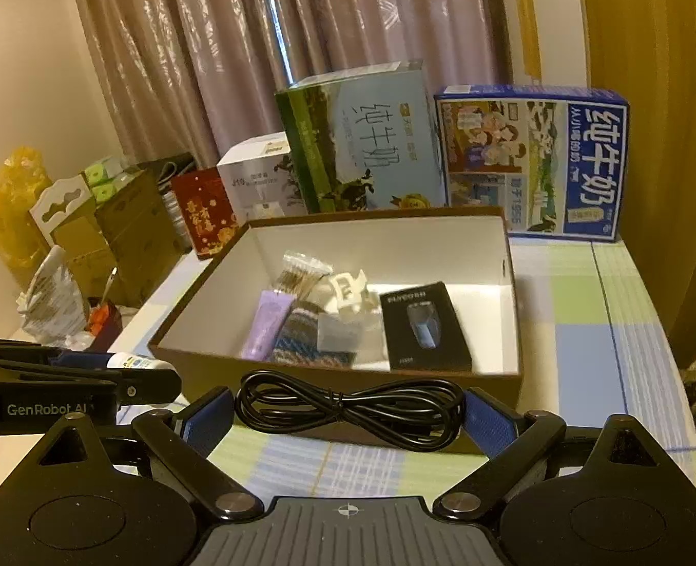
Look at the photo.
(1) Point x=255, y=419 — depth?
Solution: 5.2 inches
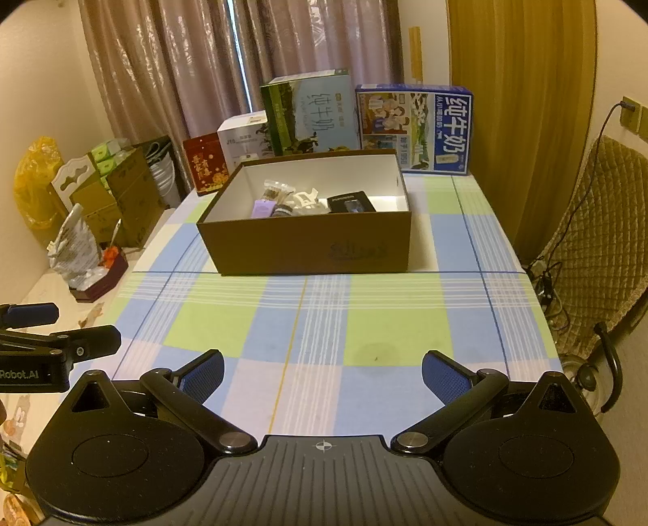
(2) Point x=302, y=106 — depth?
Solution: 23.5 inches
